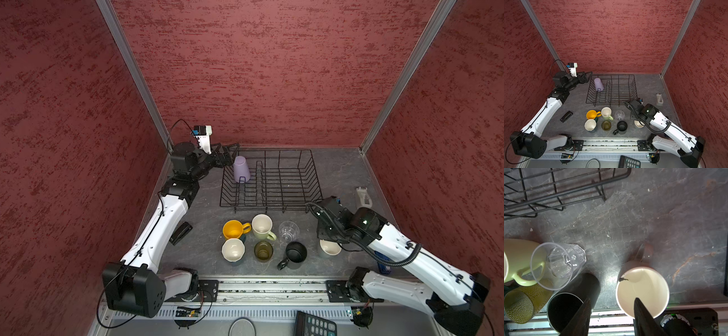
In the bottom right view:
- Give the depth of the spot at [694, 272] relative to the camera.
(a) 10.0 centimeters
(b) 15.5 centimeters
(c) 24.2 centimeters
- c
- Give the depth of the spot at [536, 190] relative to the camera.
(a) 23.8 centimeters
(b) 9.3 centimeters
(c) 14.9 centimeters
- a
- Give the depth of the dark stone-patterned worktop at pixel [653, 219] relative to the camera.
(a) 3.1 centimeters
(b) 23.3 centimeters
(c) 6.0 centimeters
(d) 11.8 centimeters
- b
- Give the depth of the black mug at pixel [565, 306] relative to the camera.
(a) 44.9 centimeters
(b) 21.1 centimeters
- b
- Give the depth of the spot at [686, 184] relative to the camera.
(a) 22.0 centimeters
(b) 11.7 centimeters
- a
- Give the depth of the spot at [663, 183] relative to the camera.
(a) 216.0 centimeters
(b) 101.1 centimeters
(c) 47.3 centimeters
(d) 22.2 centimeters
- d
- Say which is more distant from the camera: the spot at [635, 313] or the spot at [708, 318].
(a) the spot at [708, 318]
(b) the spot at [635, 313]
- a
